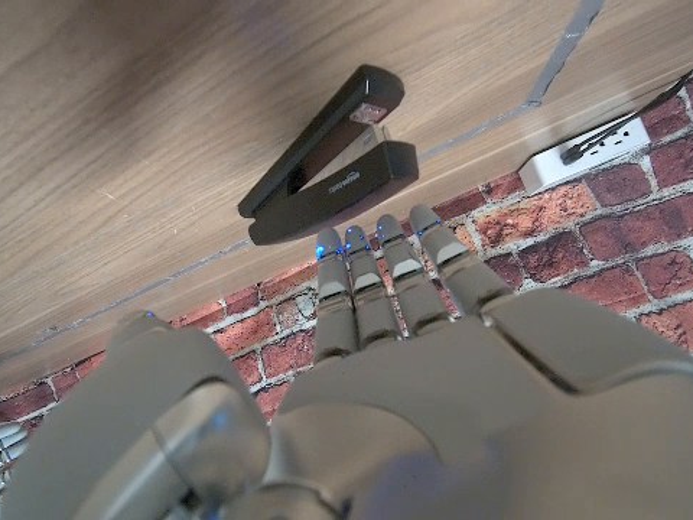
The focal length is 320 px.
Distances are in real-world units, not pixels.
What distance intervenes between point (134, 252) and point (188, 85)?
0.196m

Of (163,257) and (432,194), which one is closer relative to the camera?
(163,257)

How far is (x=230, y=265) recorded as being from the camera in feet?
1.447

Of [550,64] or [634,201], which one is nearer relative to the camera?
[550,64]

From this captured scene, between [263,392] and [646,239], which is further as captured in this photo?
[263,392]

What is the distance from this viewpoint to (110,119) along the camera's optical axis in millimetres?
139

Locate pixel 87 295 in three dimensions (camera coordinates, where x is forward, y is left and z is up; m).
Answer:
(0.344, 0.288, -0.036)

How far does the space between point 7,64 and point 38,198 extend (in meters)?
0.091

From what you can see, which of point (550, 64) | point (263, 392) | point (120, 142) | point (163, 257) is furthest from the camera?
point (263, 392)

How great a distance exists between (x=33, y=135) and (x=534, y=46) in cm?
27.8

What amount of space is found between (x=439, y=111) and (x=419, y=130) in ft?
0.072

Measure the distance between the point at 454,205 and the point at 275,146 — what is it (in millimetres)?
435

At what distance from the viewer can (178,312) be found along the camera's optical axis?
64.9cm

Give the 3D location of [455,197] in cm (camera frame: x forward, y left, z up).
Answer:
(57.8, -19.1, 10.1)

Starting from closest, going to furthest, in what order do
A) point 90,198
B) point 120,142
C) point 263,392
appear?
point 120,142
point 90,198
point 263,392

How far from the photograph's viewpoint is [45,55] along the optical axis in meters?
0.105

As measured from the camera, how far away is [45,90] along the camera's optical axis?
0.116 meters

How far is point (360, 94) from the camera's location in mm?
172

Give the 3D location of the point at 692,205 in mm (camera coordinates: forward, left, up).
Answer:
(489, -502, 71)

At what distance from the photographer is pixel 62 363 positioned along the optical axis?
28.33 inches

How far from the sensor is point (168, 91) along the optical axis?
0.138 metres

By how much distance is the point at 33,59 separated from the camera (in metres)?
0.105

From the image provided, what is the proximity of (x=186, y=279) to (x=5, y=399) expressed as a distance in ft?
2.913
